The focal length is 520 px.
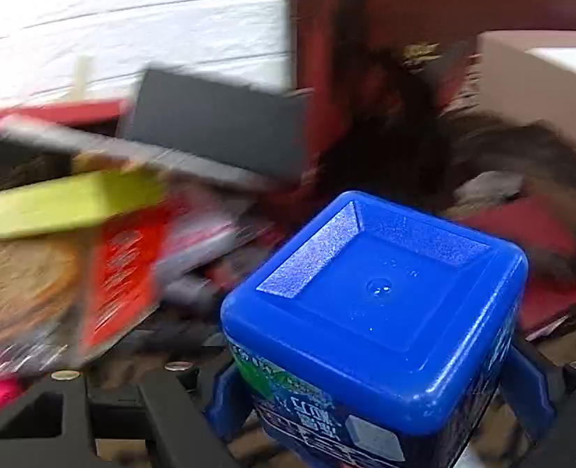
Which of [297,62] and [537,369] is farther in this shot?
[297,62]

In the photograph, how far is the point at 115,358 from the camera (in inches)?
8.93

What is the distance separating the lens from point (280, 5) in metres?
0.548

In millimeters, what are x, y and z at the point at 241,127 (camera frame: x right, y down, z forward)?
(-22, -47, 231)

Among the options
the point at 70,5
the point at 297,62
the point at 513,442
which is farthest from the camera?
the point at 297,62

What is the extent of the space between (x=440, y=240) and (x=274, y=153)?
138 millimetres

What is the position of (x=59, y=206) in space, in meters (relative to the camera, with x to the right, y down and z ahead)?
(-0.097, -0.011, 0.205)

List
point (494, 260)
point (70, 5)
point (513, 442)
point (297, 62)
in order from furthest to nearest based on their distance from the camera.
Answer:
1. point (297, 62)
2. point (70, 5)
3. point (513, 442)
4. point (494, 260)

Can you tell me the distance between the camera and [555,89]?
252 mm

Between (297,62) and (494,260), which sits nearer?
(494,260)

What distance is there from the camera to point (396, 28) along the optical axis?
1.929 ft

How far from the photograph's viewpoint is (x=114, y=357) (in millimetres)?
227

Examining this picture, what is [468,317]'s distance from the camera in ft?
0.286

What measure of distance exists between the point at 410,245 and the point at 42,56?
0.517 meters

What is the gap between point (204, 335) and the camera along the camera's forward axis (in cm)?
22.6

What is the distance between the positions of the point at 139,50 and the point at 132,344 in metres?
0.392

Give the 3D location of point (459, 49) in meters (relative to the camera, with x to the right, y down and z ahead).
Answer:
(0.221, -0.246, 0.628)

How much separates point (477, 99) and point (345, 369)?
0.978 feet

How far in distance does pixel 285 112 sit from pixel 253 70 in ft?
1.228

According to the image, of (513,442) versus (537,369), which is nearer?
(537,369)

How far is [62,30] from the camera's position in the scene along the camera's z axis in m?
0.481

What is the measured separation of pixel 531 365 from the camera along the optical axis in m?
0.100
